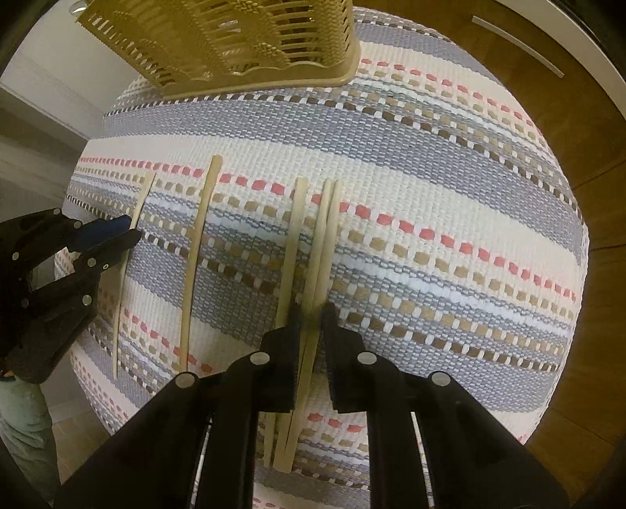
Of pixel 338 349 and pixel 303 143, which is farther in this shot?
pixel 303 143

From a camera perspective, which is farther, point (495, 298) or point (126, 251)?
point (126, 251)

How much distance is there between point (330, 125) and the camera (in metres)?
0.138

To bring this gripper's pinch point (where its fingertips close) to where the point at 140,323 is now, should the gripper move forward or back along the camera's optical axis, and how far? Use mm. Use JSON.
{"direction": "forward", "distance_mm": 21}

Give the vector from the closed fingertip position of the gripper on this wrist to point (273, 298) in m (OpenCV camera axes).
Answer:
(-0.023, -0.012, 0.004)

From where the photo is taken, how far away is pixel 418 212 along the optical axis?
0.410ft

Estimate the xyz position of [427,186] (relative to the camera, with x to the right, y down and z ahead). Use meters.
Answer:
(0.067, -0.040, 0.125)

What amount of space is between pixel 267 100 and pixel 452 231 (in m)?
0.151

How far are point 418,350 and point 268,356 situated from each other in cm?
8.5

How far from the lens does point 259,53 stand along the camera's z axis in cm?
11.2

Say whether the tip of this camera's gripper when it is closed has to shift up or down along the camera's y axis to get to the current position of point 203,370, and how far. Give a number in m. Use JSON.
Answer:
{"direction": "down", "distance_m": 0.041}

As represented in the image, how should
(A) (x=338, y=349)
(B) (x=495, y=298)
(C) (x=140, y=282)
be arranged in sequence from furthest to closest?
(C) (x=140, y=282)
(B) (x=495, y=298)
(A) (x=338, y=349)

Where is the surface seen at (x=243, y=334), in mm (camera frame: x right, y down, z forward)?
(-41, 48, 135)

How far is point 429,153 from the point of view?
12.6 centimetres

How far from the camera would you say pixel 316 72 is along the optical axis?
13.0 centimetres

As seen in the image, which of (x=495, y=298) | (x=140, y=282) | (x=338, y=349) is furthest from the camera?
(x=140, y=282)

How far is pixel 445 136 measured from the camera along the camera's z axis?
0.124 meters

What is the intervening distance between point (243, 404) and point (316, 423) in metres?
0.093

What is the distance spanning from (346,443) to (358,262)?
0.117 m

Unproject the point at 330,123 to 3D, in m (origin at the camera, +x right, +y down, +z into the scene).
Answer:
(0.011, -0.084, 0.137)

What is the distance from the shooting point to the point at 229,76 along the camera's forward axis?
5.41 inches

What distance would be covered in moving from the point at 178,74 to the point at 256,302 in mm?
192

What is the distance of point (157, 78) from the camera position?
136 mm

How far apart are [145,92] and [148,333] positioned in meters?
0.270

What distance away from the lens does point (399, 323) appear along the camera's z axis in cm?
12.1

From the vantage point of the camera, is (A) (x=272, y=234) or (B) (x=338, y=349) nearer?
(B) (x=338, y=349)

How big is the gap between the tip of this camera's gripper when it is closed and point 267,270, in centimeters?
3.9
